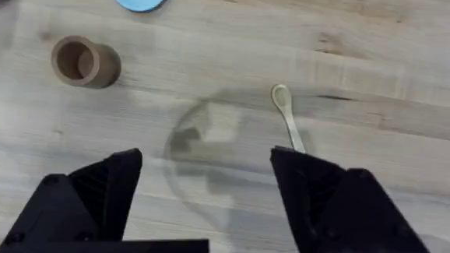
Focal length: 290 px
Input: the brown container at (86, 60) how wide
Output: approximately 2.2 in
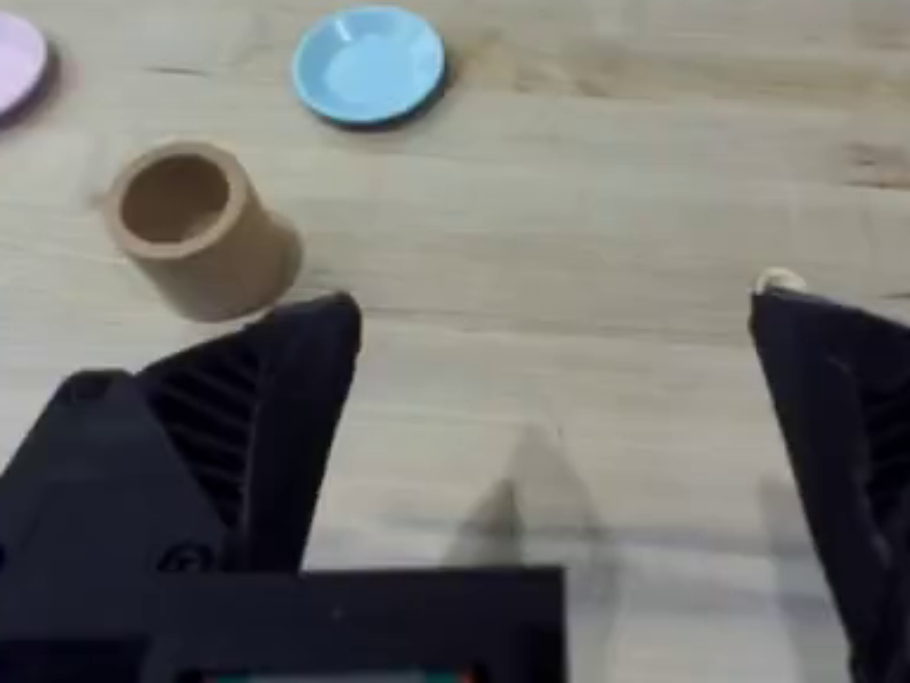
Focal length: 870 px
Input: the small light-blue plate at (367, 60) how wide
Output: approximately 3.0 in
